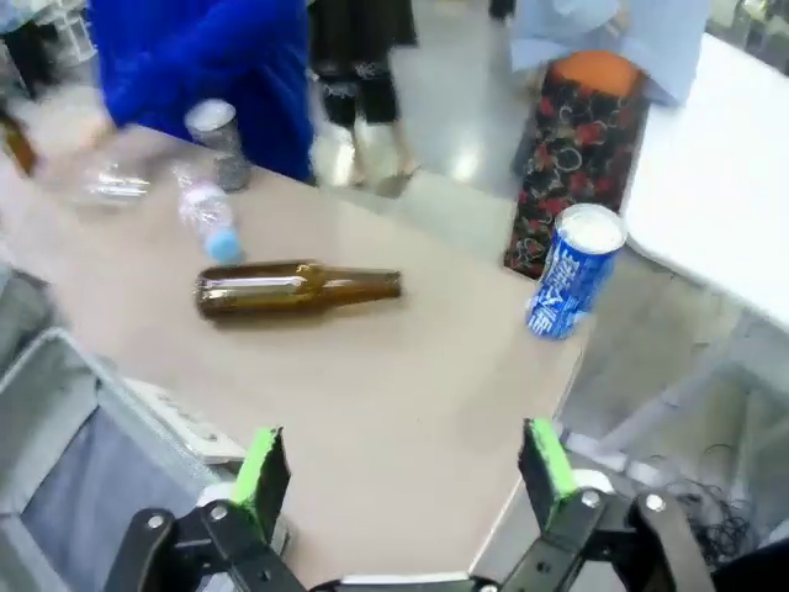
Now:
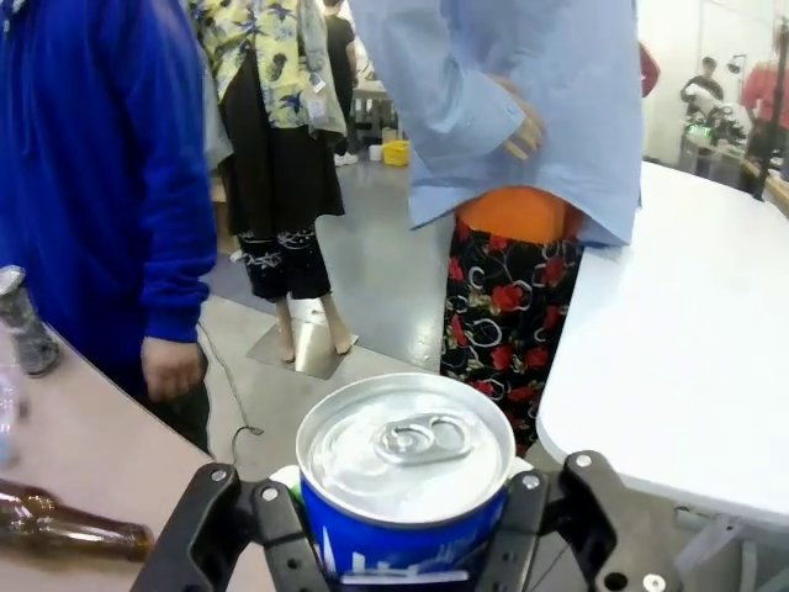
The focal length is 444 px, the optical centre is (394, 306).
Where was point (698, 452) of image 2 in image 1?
[726, 257]
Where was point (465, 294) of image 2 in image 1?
[554, 127]
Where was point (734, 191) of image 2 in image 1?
[777, 76]
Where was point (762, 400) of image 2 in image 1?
[772, 239]
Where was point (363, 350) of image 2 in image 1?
[425, 172]
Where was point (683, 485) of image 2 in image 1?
[716, 274]
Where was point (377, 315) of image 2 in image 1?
[440, 140]
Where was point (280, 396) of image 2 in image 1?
hidden
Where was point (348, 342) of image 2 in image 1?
[412, 165]
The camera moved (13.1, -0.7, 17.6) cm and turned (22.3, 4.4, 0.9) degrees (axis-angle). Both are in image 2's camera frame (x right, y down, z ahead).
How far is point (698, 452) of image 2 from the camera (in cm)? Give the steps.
Same point in image 1: (726, 257)
Lens distortion: too large to triangulate
Estimated depth ≈ 29.4 cm
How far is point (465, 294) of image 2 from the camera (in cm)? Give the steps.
Same point in image 1: (554, 127)
Lens distortion: too large to triangulate
Estimated depth ≈ 70.4 cm
